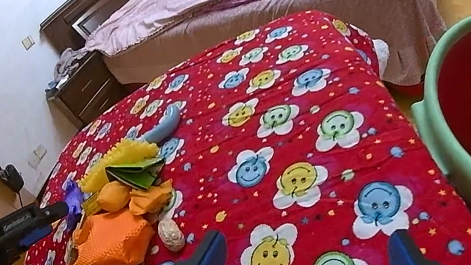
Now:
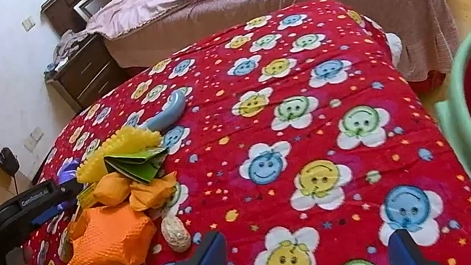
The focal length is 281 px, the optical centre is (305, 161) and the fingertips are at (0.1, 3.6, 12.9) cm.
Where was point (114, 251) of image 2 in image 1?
[115, 251]
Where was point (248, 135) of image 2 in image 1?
[236, 143]
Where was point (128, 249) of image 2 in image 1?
[128, 249]
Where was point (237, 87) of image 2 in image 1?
[226, 99]
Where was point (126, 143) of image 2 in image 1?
[125, 155]
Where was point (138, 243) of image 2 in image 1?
[137, 244]
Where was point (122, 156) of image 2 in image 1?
[121, 166]
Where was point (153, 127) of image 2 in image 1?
[150, 139]
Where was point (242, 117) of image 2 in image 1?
[231, 127]
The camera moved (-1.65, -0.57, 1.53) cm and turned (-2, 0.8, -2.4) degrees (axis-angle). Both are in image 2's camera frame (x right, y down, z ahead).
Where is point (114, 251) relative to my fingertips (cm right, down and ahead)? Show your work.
Match in image 1: (115, 251)
Lens distortion: significant, but it mostly cancels in the depth
With the camera's turn undone = (115, 251) rotated by (2, -0.8, 2.4) degrees = (108, 233)
Shift in y = 233 - 251 = -18 px
Pixels from centre = 233 - 161 = 72 px
Depth = (focal length × move down - pixels from centre × move ahead) / shift = (281 × (-0.57) - 72 × 1.53) / (-18) = (-160.17 - 110.16) / (-18) = -270.33 / (-18) = 15.0 cm
Right of the camera ≈ -12.9 cm
Down from the camera ≈ 6.0 cm
Offset = (right, down, depth) - fingertips = (-12.9, 6.0, 15.0) - (0.1, 3.6, 12.9) = (-13.0, 2.4, 2.1) cm
Between the fingers? no
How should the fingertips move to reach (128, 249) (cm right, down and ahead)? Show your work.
Match in image 1: (128, 249)
Lens distortion: significant, but it mostly cancels in the depth
With the camera's turn undone = (128, 249) rotated by (2, -0.8, 2.4) degrees = (121, 232)
Shift in y = 232 - 249 = -17 px
Pixels from centre = 232 - 161 = 71 px
Depth = (focal length × move down - pixels from centre × move ahead) / shift = (281 × (-0.57) - 71 × 1.53) / (-17) = (-160.17 - 108.63) / (-17) = -268.8 / (-17) = 15.8 cm
Right of the camera ≈ -12.2 cm
Down from the camera ≈ 6.0 cm
Offset = (right, down, depth) - fingertips = (-12.2, 6.0, 15.8) - (0.1, 3.6, 12.9) = (-12.3, 2.4, 2.9) cm
Between the fingers? no
